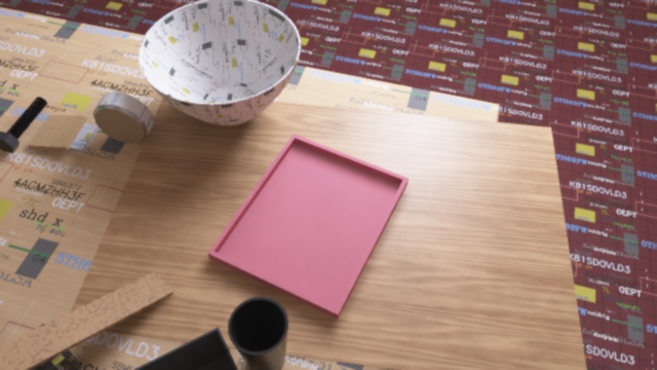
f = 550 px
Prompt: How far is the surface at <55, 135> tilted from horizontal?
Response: 10 degrees.

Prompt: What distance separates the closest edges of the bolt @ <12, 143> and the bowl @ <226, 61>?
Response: 21 cm.

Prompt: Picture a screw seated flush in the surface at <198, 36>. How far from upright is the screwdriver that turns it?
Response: 61 degrees.

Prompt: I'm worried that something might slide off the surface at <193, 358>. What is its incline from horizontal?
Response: 90 degrees.

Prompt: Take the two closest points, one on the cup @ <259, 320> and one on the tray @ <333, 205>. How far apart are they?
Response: 6 cm.

